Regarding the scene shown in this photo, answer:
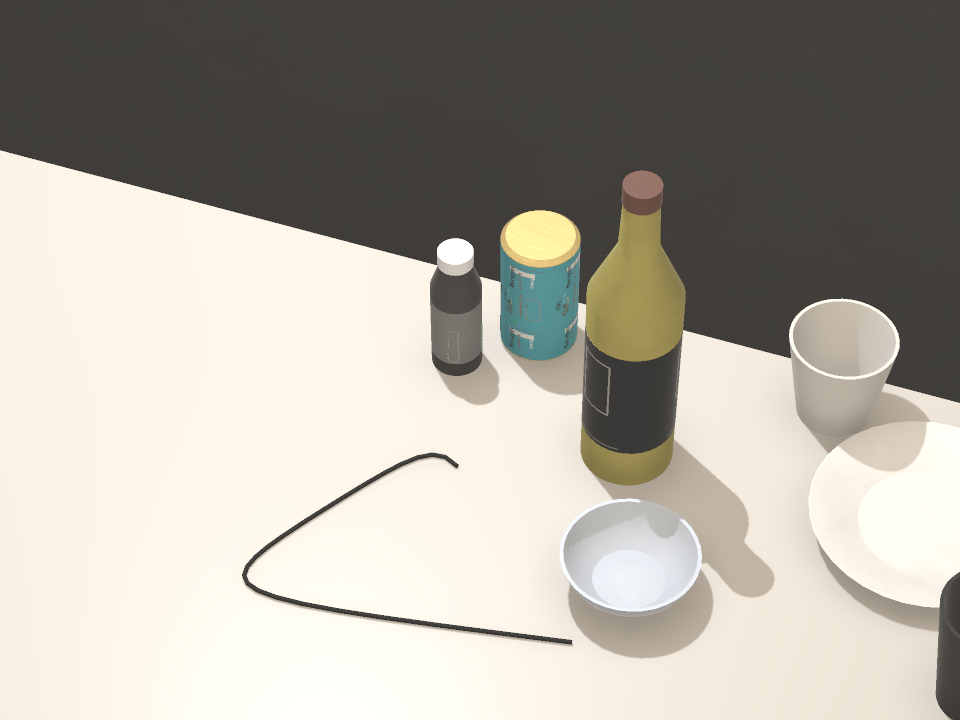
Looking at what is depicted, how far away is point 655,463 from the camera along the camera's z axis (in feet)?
6.500

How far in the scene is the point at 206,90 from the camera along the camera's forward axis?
264.2 centimetres

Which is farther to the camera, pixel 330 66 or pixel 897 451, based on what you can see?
pixel 330 66

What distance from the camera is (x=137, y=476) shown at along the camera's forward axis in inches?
78.74

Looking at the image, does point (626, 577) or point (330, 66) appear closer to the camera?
point (626, 577)

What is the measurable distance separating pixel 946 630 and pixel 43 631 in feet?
2.254

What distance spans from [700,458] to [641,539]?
10.6 cm

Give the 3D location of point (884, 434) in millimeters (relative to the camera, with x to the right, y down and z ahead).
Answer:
(331, 61, 2004)

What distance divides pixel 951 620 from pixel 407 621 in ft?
1.358

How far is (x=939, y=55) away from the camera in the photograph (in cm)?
225.6

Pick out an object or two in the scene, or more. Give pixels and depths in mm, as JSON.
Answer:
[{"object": "can", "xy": [539, 285], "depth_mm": 2010}]

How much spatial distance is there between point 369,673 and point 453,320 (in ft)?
1.044

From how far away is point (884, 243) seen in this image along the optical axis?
8.032 feet

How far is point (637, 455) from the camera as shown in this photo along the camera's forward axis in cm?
196.4

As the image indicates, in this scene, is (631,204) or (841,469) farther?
(841,469)

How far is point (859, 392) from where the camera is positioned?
197.1cm

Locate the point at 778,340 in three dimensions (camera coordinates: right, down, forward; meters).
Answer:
(0.317, -0.021, 2.602)

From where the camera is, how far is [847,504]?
1967 mm
